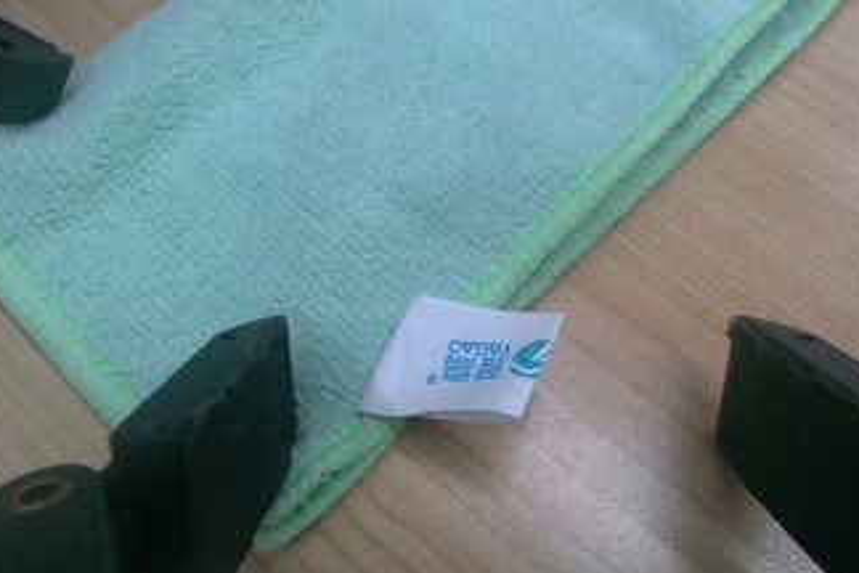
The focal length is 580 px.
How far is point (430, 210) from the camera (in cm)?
10.6
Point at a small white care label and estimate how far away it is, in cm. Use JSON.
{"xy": [465, 359], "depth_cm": 8.4}
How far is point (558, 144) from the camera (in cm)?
11.4
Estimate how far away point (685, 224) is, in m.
0.122
